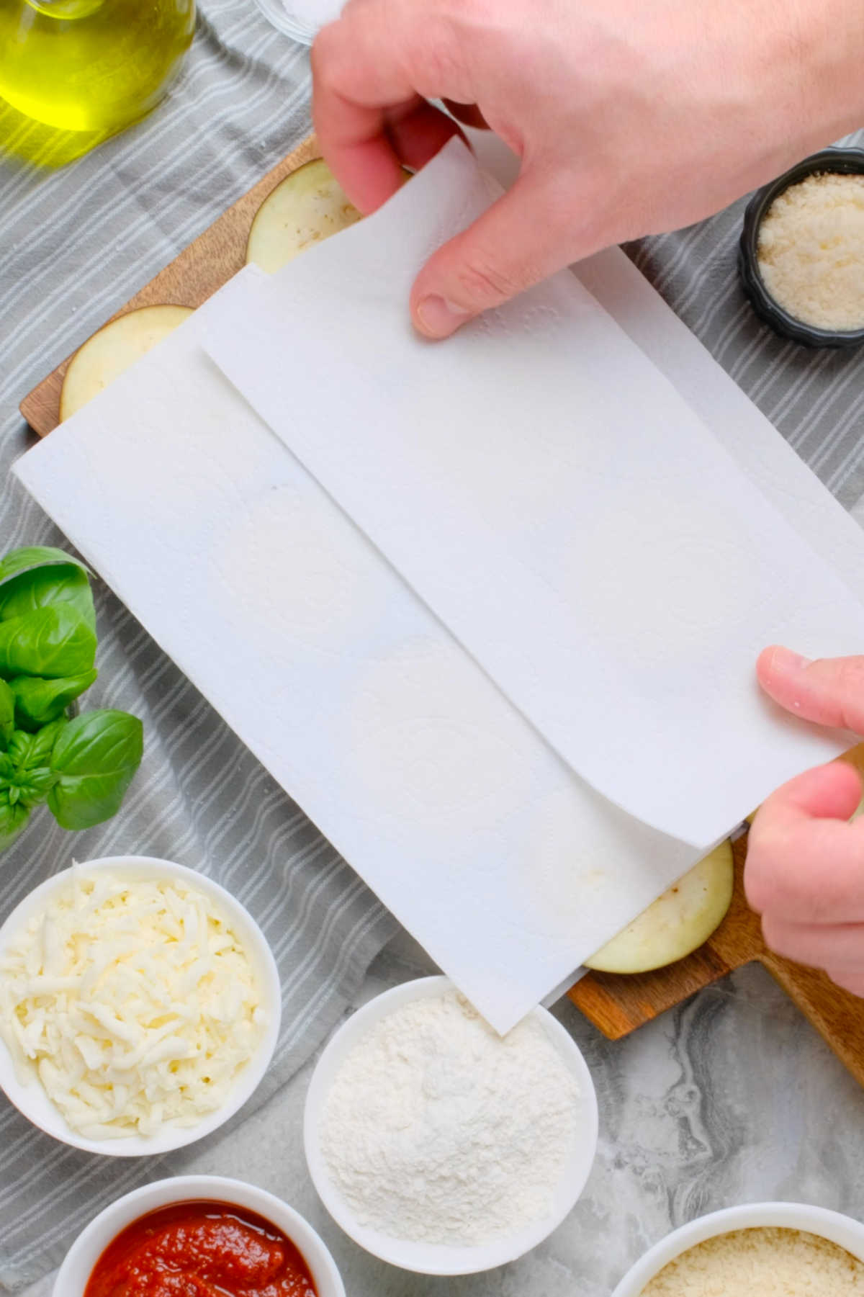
Question: In three-dimensional space, how far apart are the white bowl of flour at x=449, y=1130 and the white paper towel at x=343, y=678?
(A) 6.5 inches (B) 13.9 inches (C) 29.5 inches (D) 3.1 inches
Answer: A

Question: Find the depth of the green basil leaf at x=93, y=767.
(A) 53.7 inches (B) 6.2 inches (C) 26.1 inches (D) 12.7 inches
Answer: C

Question: To grasp the white bowl of flour at x=449, y=1130, what opening width is needed?
(A) 4.1 inches (B) 7.7 inches
Answer: A

